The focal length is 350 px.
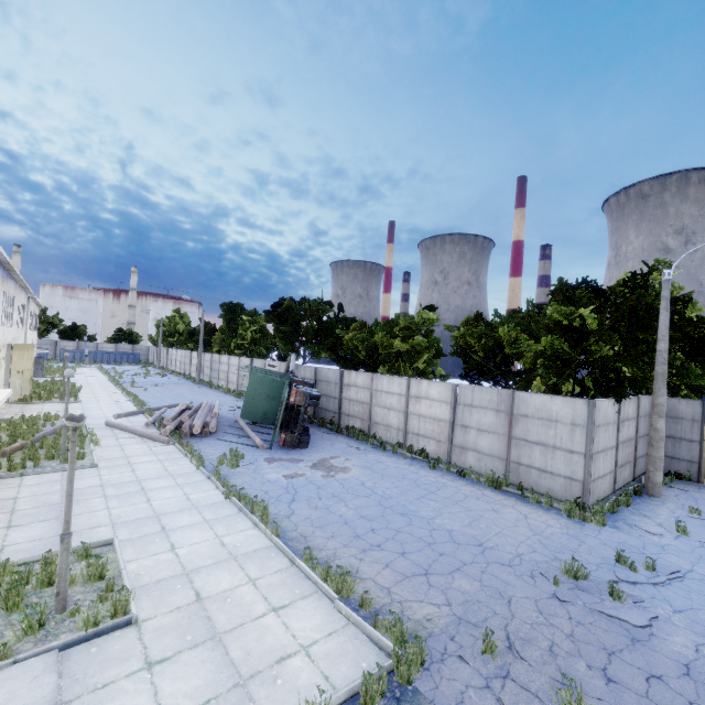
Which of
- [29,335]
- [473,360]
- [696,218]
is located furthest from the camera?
[696,218]

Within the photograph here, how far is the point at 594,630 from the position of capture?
21.2ft

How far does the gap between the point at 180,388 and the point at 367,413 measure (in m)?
25.0

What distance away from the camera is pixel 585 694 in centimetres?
475

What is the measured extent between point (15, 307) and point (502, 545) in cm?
3117

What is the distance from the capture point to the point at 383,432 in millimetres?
19656

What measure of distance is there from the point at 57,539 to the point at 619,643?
11704mm

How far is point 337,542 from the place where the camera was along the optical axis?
8.86m

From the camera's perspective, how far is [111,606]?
5.88 meters

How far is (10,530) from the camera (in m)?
8.39

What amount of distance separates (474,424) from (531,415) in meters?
2.62

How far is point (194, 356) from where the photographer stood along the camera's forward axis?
160 feet

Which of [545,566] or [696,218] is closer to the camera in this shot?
[545,566]

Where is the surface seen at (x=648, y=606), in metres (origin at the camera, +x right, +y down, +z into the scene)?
(6.07, 5.21, 7.23)

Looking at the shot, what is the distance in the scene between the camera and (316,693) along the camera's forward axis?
490cm

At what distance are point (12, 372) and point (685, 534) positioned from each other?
3463cm

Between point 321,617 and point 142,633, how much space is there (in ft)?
9.51

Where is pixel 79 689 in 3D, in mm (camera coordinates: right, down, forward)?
(-3659, 4516, 4730)

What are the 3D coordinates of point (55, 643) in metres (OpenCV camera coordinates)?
(-4.41, 4.32, 5.23)

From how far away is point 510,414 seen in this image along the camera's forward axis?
1443cm

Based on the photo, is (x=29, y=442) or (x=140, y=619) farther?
(x=29, y=442)

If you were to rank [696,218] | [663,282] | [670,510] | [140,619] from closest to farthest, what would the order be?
[140,619] → [670,510] → [663,282] → [696,218]
